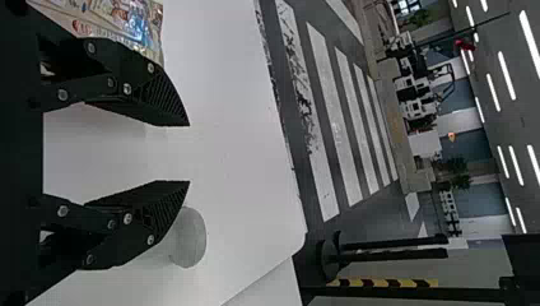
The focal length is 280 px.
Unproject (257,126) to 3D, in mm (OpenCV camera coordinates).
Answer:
(-34, -52, 579)

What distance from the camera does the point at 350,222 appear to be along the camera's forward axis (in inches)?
117.63

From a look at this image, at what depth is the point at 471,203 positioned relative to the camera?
1186.6cm

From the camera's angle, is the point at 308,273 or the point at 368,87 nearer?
the point at 308,273

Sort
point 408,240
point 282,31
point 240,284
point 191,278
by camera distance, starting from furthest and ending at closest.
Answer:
1. point 282,31
2. point 408,240
3. point 240,284
4. point 191,278

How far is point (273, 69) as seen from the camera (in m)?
2.329

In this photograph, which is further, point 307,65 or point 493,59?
point 493,59

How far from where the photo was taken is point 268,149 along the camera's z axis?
0.589 metres

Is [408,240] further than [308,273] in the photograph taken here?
Yes

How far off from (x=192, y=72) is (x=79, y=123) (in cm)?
20.8

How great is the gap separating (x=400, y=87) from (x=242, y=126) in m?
9.091

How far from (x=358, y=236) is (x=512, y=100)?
21.672ft

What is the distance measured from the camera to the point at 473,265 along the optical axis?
6.717 feet

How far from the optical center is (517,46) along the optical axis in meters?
5.523

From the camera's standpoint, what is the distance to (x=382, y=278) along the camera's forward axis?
2.148 metres

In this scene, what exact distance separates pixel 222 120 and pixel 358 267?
2417mm

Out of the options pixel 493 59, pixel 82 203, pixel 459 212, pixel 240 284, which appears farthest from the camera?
pixel 459 212

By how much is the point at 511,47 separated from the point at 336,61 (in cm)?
472.2

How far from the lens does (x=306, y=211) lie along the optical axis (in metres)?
2.237

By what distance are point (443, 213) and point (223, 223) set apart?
571.27 inches

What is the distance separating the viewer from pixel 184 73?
441mm

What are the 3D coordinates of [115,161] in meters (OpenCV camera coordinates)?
(-0.183, 0.011, 0.317)

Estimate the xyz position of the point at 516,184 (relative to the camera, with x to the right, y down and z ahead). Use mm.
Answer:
(7927, 1062, 8981)
